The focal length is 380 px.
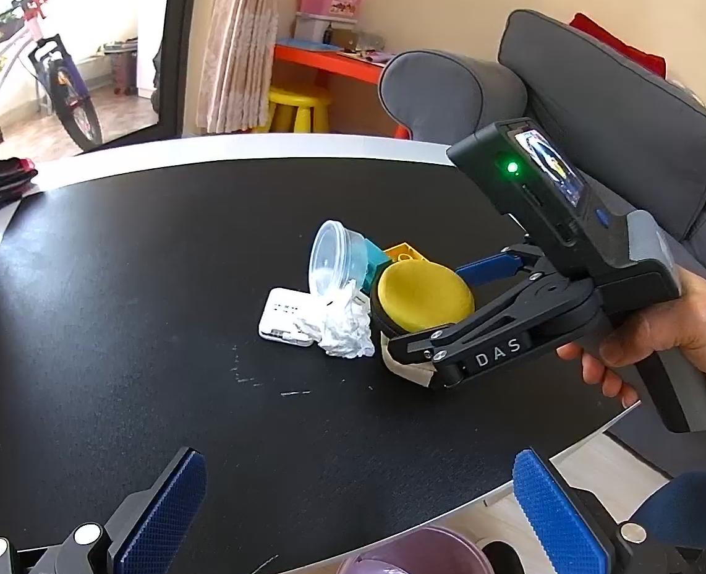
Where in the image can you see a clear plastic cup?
(334, 258)

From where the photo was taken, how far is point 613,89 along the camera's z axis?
811 millimetres

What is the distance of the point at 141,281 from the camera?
27.6 centimetres

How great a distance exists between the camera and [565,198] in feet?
0.45

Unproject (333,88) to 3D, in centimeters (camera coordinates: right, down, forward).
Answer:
(-9.2, -92.2, 158.8)

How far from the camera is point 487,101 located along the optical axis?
652mm

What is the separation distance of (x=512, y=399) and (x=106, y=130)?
2.06 meters

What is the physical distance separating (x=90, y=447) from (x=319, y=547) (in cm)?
14.7

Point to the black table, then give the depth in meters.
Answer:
[120, 313], 0.248 meters

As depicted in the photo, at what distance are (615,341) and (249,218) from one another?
325mm

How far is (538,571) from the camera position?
0.52 metres

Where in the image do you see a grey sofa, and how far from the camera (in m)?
(635, 114), 0.802 m

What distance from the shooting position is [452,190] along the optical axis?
515mm

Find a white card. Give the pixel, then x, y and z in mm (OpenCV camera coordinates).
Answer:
(285,315), at (-48, 20, 267)

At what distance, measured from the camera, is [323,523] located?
0.17 m

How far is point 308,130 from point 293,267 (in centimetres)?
122.5

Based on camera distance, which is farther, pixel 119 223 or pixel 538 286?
pixel 119 223

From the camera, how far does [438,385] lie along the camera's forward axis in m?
0.25

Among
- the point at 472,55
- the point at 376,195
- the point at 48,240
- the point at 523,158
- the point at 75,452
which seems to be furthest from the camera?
the point at 472,55

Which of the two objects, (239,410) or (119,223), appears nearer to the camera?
(239,410)

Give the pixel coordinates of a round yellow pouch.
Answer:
(425, 294)

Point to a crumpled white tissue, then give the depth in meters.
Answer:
(346, 325), 0.239 meters

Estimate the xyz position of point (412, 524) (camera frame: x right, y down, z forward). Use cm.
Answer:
(3.4, 13.2, 18.1)
